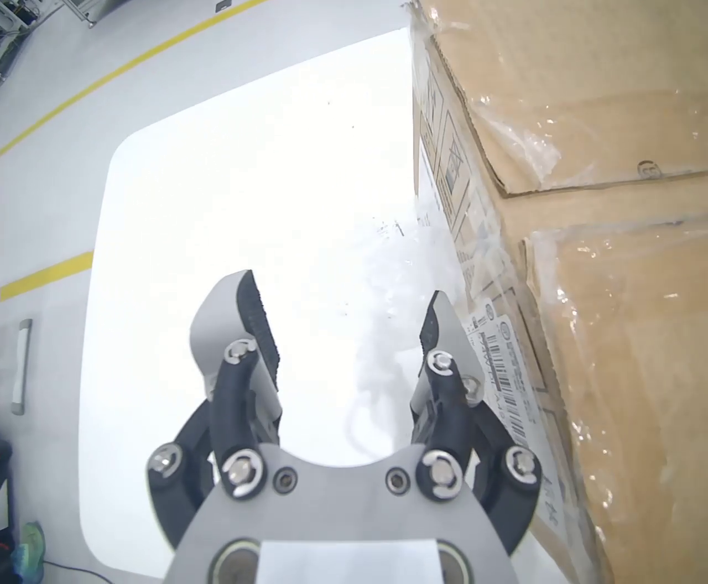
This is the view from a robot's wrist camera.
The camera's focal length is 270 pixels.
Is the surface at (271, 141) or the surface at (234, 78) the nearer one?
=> The surface at (271, 141).
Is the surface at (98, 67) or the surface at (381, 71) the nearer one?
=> The surface at (381, 71).
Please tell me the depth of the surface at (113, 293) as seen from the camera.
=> Approximately 33.7 centimeters.
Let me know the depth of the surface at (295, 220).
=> Approximately 29.4 centimeters.
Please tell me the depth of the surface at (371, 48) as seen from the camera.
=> Approximately 32.6 centimeters.
